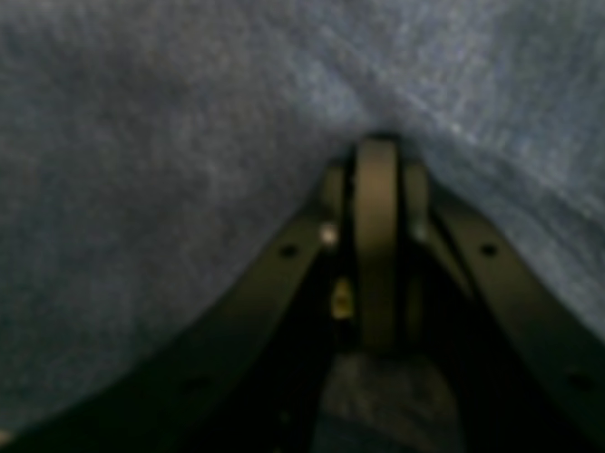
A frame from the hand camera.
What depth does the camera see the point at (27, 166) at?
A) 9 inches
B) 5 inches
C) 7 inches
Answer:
B
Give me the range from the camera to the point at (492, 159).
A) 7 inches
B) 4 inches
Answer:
B
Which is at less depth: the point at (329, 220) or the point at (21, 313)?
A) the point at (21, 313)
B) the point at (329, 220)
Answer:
B
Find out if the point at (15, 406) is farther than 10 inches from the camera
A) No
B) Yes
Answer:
A
